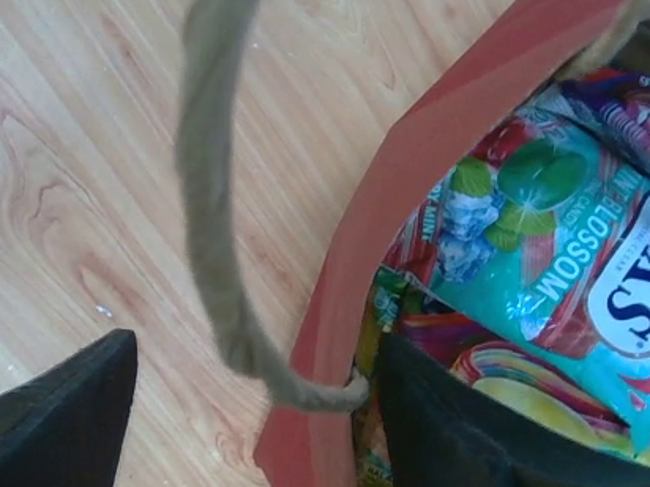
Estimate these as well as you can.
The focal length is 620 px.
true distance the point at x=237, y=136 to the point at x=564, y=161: 16 centimeters
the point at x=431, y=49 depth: 35 centimeters
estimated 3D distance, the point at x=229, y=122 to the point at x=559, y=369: 20 centimeters
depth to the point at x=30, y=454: 8 centimeters
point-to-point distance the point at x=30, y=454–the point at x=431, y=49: 32 centimeters
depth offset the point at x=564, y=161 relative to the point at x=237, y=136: -7 centimeters
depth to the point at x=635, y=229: 26 centimeters
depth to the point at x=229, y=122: 32 centimeters
